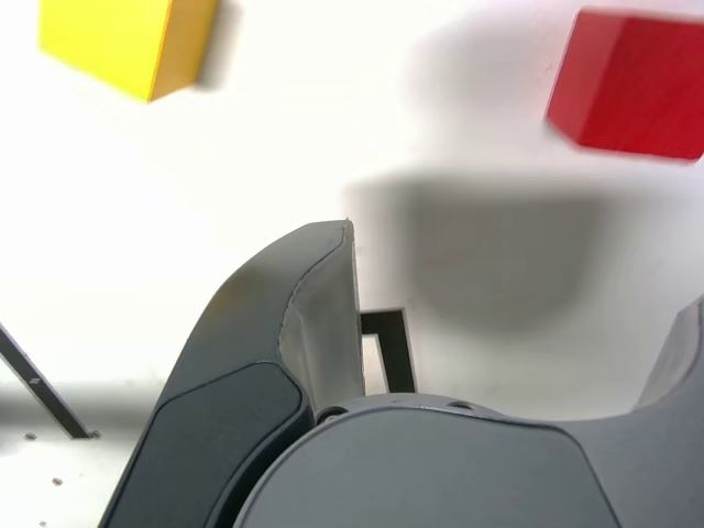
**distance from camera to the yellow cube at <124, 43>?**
5.5 inches.

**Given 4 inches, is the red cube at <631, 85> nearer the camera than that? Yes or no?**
No

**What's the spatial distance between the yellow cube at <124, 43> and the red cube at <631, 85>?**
My estimate is 6.4 inches.

